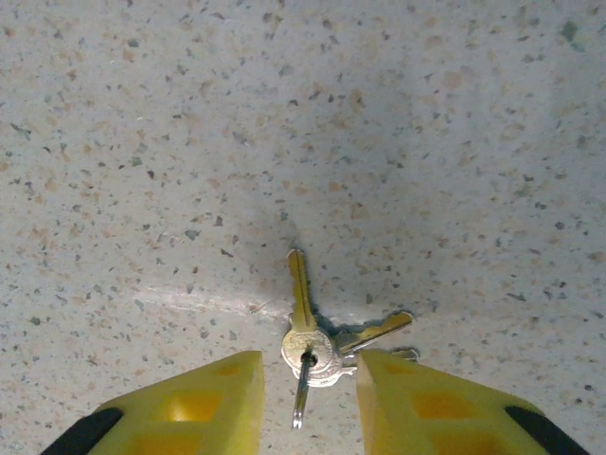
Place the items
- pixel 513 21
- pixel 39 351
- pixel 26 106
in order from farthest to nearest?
pixel 39 351, pixel 26 106, pixel 513 21

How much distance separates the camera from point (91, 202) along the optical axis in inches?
4.51

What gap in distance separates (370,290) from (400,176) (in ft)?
0.11

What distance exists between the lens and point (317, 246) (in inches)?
4.30

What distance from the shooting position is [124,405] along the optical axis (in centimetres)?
6.6

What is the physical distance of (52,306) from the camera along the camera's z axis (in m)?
0.13

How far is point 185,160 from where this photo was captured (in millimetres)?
107

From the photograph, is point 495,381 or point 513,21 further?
point 495,381

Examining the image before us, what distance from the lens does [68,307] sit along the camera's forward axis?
5.01 inches

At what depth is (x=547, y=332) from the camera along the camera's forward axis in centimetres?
10.8

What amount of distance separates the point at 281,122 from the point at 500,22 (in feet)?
0.19

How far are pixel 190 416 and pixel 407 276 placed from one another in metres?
0.07

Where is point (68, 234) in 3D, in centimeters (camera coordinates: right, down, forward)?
(-7.6, 0.1, 11.9)

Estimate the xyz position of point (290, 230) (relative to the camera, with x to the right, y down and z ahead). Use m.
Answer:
(-0.004, 0.000, 0.109)

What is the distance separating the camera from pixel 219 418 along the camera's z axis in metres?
0.06

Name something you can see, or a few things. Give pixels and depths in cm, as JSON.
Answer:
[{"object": "key", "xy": [301, 294], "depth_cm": 11.3}]

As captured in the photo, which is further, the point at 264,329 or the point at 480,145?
the point at 264,329
